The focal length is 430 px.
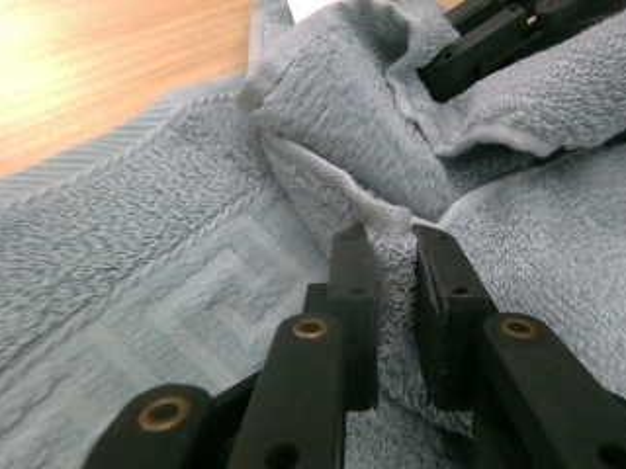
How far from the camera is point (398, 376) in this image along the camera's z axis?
0.303 ft

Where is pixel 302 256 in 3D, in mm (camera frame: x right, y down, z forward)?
(-3, 7, 126)

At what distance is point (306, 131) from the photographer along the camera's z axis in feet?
0.395

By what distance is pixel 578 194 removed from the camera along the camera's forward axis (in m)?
0.133

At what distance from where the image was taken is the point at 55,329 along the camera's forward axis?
4.67 inches

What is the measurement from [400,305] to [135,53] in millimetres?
150

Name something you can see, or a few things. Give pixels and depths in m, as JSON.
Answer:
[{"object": "towel", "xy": [178, 294], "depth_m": 0.128}]

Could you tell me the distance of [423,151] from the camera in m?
0.137

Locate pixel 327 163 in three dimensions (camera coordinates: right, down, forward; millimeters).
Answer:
(4, -20, 118)

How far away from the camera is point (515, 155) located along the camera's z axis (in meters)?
0.140

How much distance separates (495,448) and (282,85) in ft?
0.326

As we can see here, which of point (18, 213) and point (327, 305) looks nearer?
point (327, 305)

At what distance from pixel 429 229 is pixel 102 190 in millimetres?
101

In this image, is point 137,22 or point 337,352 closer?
point 337,352

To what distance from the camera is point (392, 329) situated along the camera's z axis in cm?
9.3

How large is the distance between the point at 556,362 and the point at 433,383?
0.025 meters

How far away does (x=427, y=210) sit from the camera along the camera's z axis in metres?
0.134
